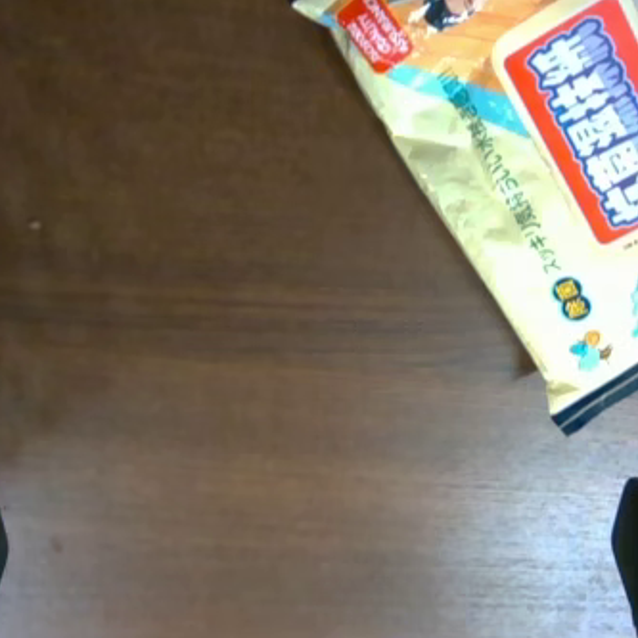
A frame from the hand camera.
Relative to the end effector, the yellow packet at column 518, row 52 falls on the right.
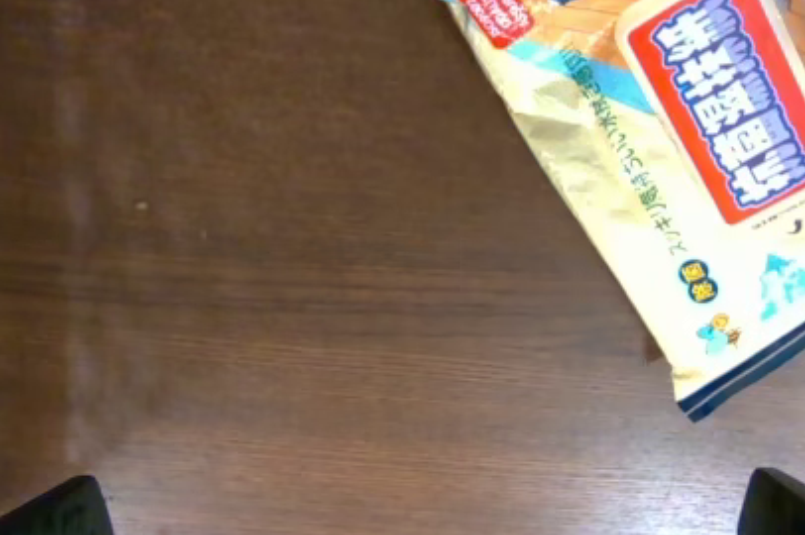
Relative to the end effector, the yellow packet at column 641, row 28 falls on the right.
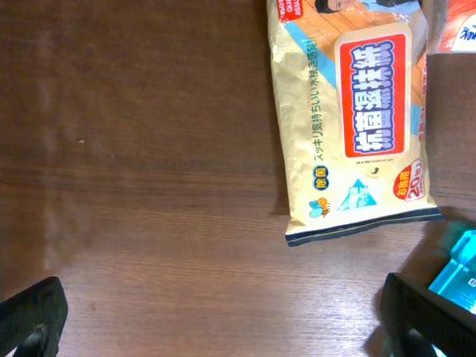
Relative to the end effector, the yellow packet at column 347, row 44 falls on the right.
